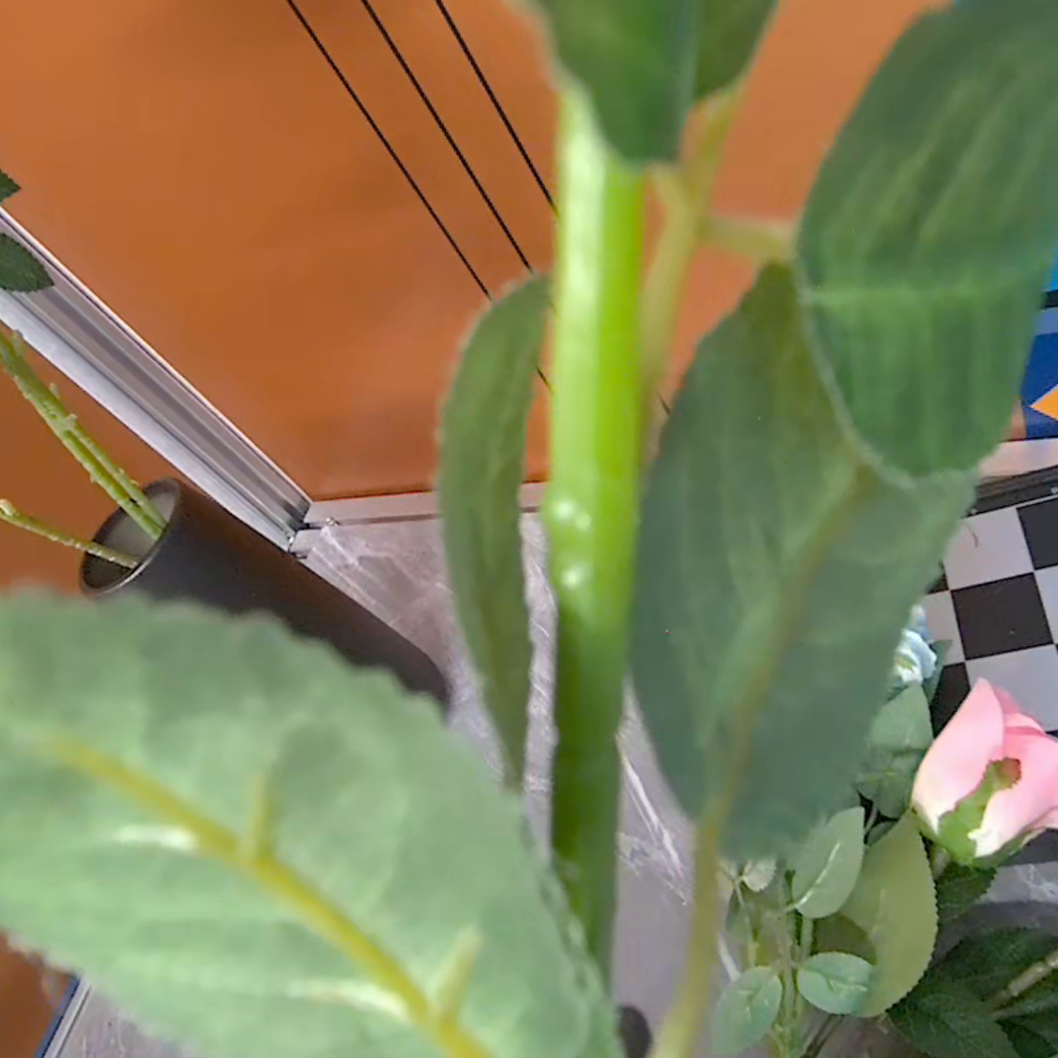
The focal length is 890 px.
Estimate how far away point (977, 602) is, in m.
0.400
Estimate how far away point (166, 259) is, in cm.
60.2
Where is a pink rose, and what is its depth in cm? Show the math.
Pixel: (991, 752)
Opposite edges: (951, 847), (1043, 731)
Size in the image = sqrt((1043 - 951)^2 + (847 - 731)^2) = 148 px
Physical size: about 5.1 cm
Distance = focal length * physical size / size in the image = 890 * 5.1 / 148 = 30.7 cm
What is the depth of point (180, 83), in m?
0.475
